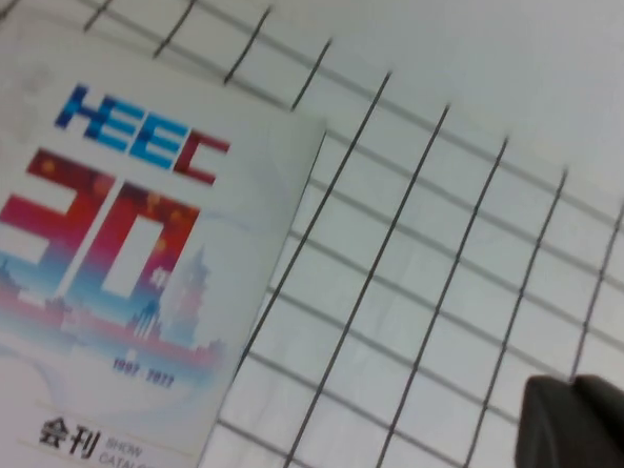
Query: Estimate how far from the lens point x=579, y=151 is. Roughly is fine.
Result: 0.44 m
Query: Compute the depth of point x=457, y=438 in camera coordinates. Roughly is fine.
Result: 0.37 m
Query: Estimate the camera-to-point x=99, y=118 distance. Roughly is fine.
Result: 0.39 m
